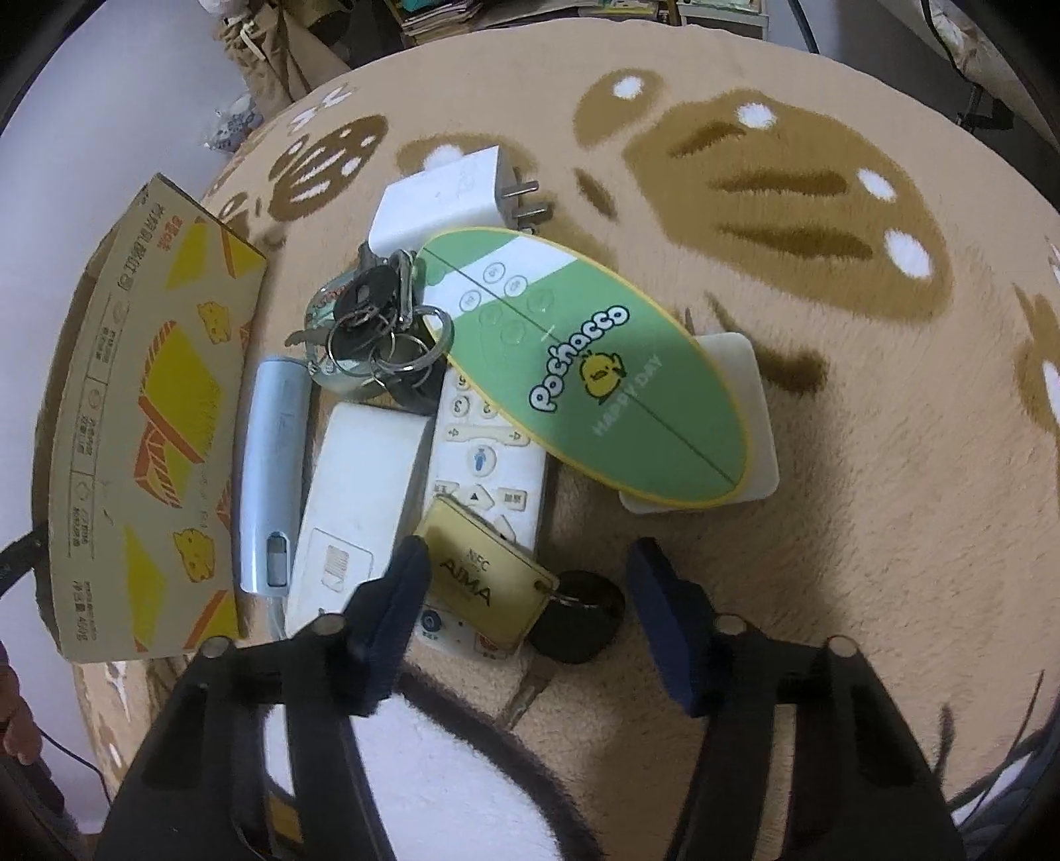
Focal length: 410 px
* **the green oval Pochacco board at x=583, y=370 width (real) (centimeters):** 5
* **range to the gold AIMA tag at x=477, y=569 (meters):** 0.12
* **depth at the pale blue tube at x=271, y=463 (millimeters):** 152
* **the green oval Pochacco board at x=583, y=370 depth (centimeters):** 11
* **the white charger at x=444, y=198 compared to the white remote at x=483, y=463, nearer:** white remote
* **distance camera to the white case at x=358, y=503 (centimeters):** 14
